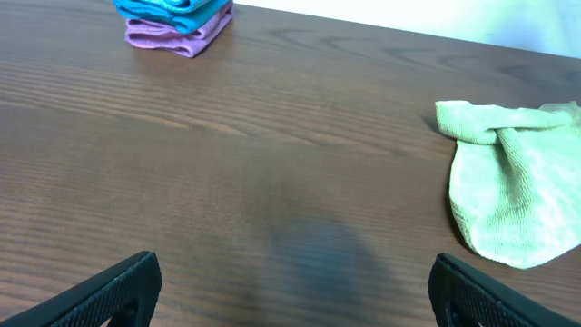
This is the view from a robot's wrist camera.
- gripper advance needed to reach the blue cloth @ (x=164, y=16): 339 millimetres
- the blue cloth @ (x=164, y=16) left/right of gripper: left
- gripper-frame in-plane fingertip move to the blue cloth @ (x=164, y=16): left: 160 millimetres / up: 77 millimetres
